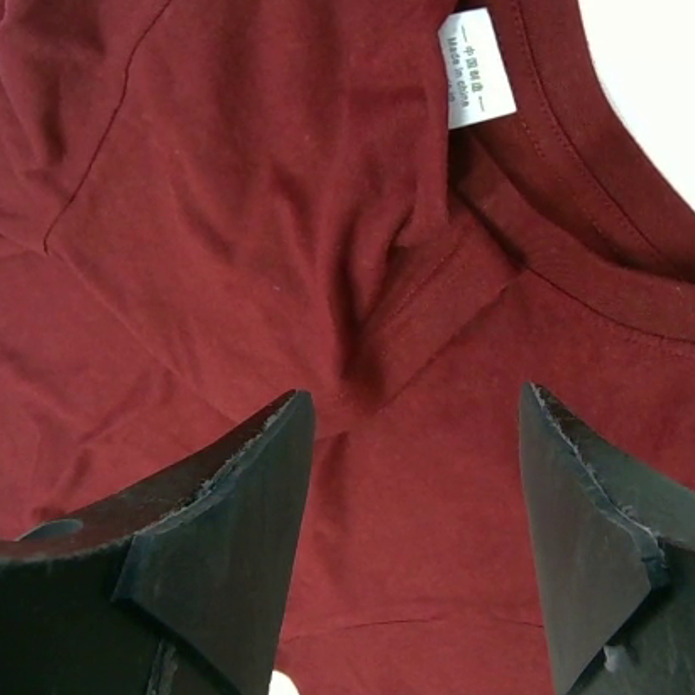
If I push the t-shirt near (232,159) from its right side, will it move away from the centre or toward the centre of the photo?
away from the centre

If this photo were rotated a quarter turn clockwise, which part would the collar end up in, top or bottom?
bottom

